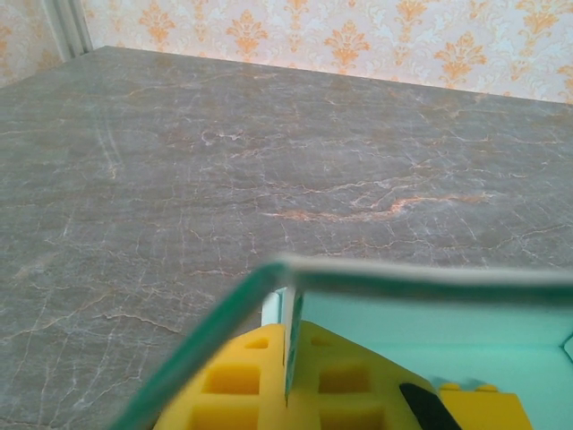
measured distance the paper box located at (430, 327) to the spot at pixel (326, 246) = 8.1cm
distance camera to the paper box located at (430, 327) = 16.8cm
distance the spot at pixel (520, 299) to the spot at pixel (383, 326) = 6.6cm
the spot at pixel (326, 246) distance from lens = 22.8cm
camera range to the spot at pixel (383, 326) = 16.5cm
the spot at pixel (426, 207) minus the spot at pixel (145, 259) depth = 4.9cm
